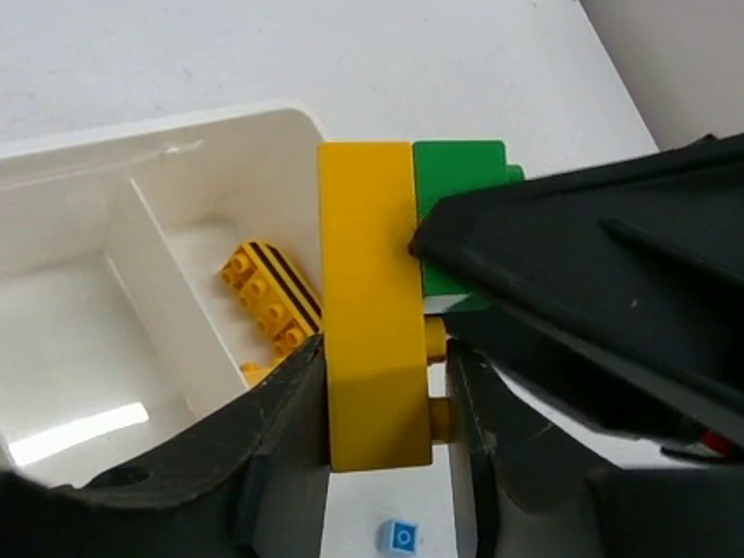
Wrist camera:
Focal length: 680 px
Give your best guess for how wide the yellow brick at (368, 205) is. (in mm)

Maybe 19 mm.

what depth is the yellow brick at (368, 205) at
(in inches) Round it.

It's 5 in away.

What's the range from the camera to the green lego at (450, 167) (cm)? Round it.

14 cm, roughly.

